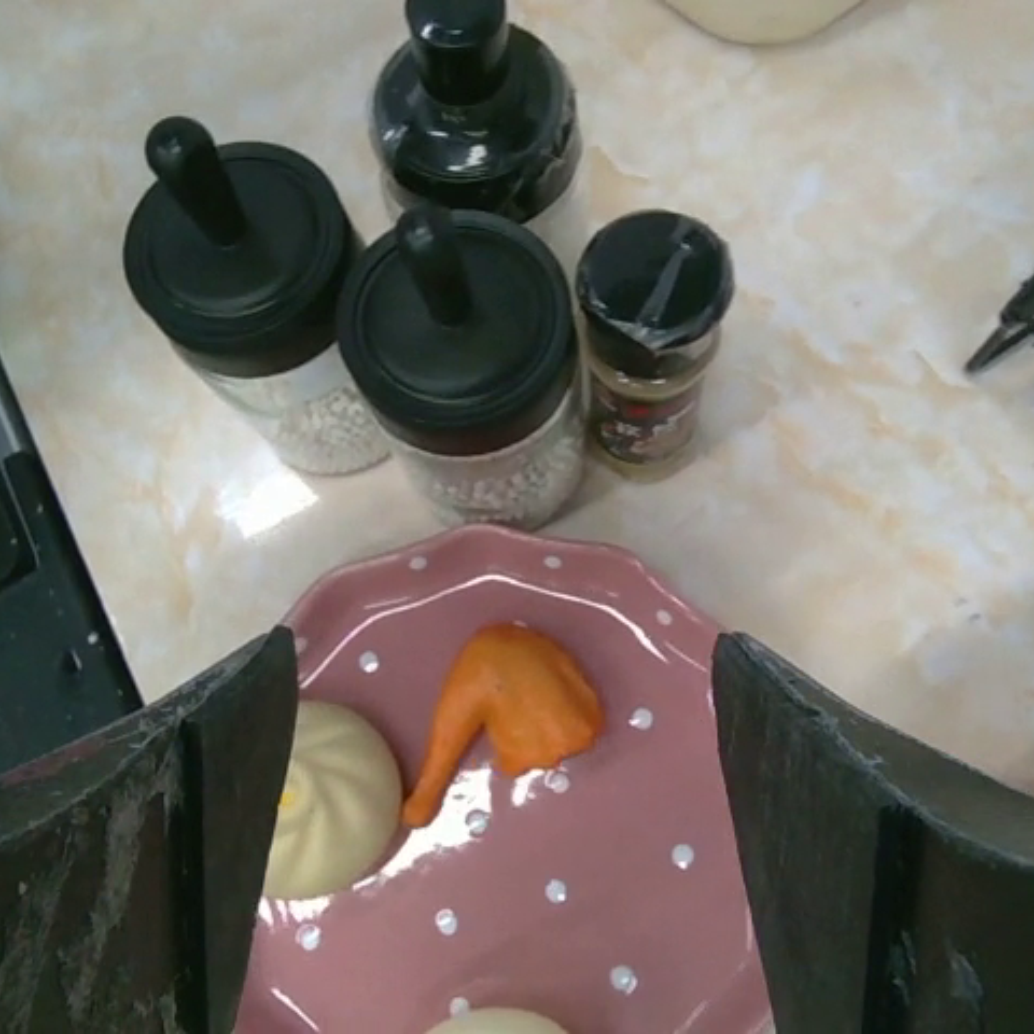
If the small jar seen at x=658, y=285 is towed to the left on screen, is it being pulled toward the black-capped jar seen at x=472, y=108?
yes
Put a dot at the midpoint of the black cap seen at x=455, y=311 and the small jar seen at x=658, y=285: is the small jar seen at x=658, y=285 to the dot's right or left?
right
